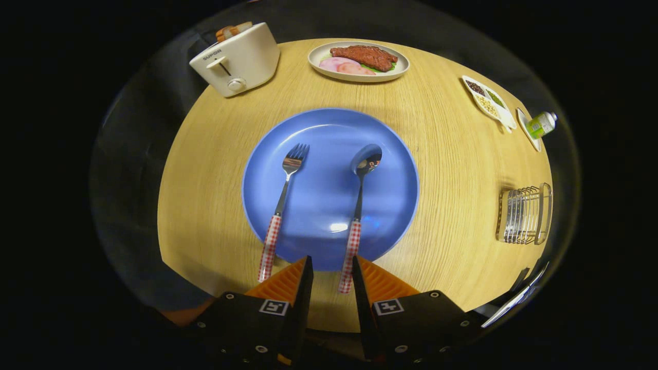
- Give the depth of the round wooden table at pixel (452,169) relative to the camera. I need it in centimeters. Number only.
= 20
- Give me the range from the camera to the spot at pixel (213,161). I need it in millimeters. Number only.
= 237
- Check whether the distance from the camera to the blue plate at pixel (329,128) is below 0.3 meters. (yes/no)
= yes
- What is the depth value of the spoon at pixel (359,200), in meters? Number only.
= 0.19
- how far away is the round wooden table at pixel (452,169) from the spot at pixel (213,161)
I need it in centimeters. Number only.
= 38
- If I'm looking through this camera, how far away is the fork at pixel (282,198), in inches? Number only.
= 7
